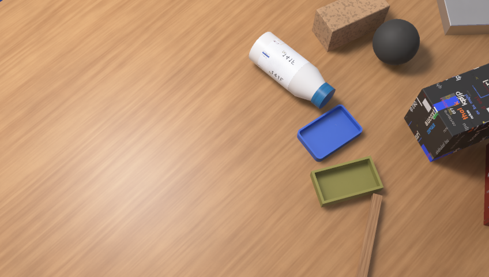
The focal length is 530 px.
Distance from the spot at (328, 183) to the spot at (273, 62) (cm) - 16 centimetres
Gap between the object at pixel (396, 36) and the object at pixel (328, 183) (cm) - 12 centimetres
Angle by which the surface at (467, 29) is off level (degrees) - 90°
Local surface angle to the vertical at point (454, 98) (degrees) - 90°
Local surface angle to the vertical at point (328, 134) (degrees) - 90°
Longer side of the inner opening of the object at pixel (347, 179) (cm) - 7 centimetres
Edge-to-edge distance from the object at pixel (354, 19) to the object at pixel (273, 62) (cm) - 4 centimetres
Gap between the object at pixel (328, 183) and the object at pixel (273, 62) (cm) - 7 centimetres
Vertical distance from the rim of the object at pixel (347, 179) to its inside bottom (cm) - 1 centimetre
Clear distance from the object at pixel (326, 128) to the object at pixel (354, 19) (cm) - 8 centimetres
